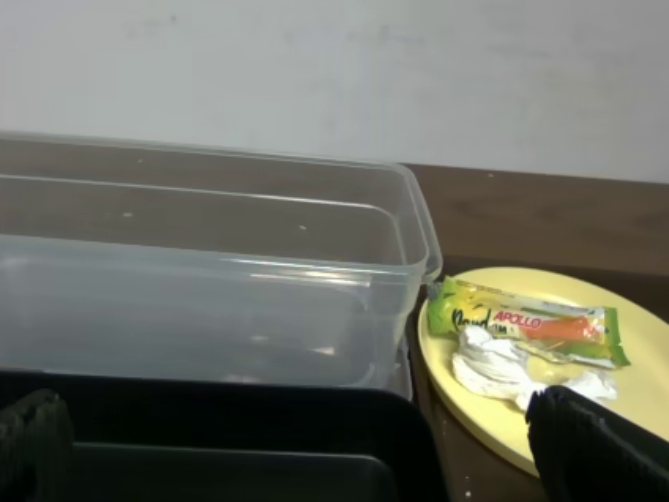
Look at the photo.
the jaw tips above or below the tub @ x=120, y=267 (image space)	below
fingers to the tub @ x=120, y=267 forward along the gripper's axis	15.1 cm
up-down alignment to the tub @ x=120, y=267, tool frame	down 5.5 cm
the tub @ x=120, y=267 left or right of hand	left
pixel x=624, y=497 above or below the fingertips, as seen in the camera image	below
